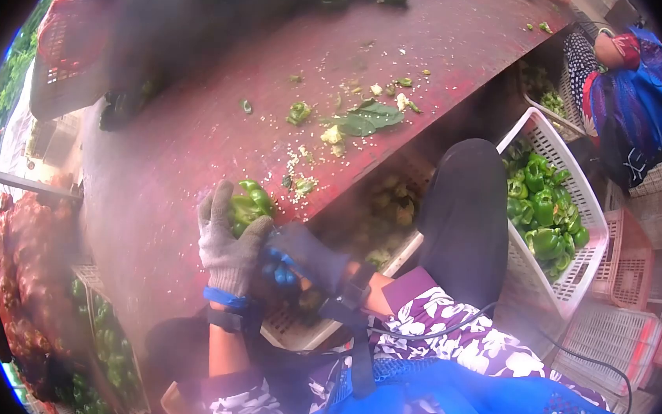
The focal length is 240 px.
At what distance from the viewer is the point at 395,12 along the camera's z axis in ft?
1.460

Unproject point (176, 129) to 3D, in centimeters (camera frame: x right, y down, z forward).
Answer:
(-37.8, -19.2, 48.0)

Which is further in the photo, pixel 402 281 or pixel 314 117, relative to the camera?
pixel 314 117

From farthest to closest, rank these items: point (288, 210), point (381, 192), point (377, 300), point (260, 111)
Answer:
point (381, 192), point (260, 111), point (288, 210), point (377, 300)

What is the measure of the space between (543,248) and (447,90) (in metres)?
0.462

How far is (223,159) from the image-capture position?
442 mm

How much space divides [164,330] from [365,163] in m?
0.466

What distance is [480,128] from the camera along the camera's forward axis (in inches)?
30.06

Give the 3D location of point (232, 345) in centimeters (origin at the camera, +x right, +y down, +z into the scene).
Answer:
(-14.0, 19.2, 27.8)

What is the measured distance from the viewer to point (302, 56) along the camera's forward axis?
45.9cm

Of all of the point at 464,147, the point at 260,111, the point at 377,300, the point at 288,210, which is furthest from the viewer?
the point at 260,111

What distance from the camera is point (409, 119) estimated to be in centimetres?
39.0

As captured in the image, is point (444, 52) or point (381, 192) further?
point (381, 192)

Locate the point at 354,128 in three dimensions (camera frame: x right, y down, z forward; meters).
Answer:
(0.041, -0.137, 0.405)

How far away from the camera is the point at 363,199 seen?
598 mm

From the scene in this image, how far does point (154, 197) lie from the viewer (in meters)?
0.455

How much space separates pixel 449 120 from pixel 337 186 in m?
0.647

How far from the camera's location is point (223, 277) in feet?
0.982

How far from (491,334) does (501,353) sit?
3.3 centimetres

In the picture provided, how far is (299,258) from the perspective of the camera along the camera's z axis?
309mm

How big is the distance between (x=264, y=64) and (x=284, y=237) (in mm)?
412

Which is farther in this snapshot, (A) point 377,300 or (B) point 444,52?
(B) point 444,52

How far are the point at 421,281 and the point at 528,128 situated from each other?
0.624 m
